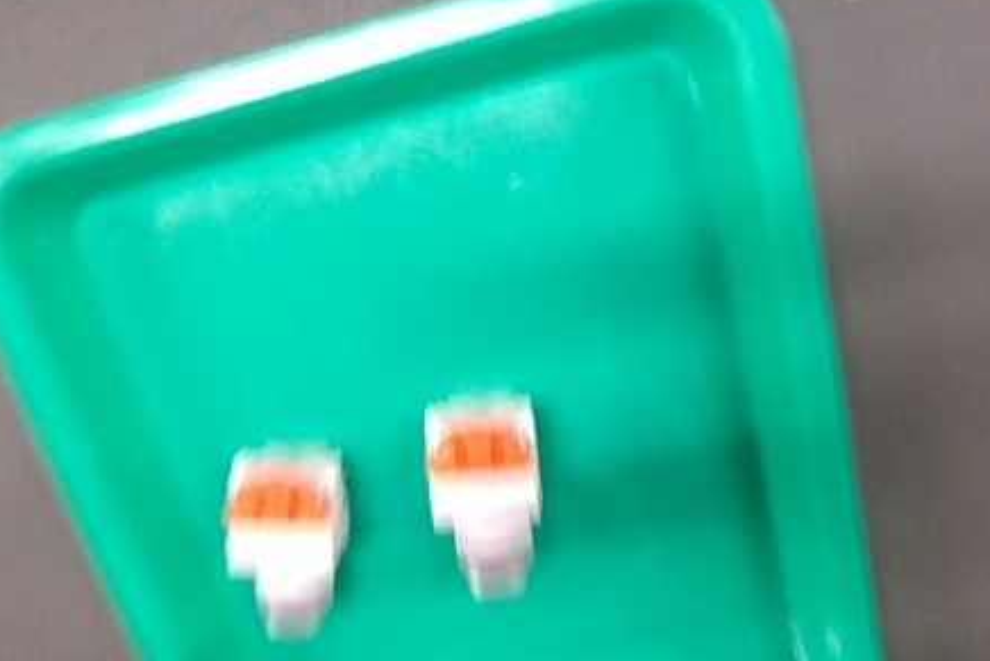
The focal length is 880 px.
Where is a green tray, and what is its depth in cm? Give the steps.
Pixel: (677, 173)
Opposite edges: (97, 574), (842, 369)
Size in pixels = sqrt((842 - 97)^2 + (574 - 369)^2) = 773 px
Physical size ≈ 27.6 cm
Depth = focal length * physical size / size in pixels = 880 * 27.6 / 773 = 31.4 cm
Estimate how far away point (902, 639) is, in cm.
35.7
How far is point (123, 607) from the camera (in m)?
0.328
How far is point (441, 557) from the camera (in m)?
0.346
